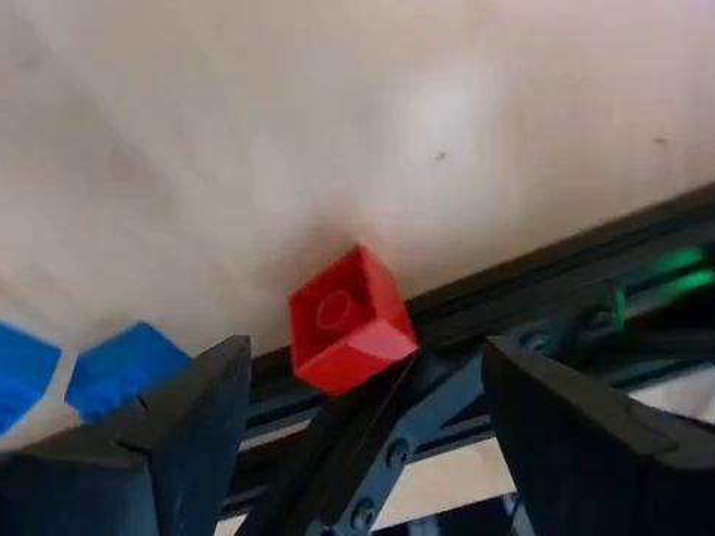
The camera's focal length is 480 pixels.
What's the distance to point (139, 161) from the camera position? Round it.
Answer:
12 centimetres, roughly.
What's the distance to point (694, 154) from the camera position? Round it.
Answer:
15 centimetres, roughly.
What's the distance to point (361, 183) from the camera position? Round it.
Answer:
13 centimetres, roughly.
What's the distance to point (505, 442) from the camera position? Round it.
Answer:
10 centimetres, roughly.
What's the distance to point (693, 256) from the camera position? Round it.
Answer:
15 centimetres, roughly.
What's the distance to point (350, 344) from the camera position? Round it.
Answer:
13 centimetres, roughly.
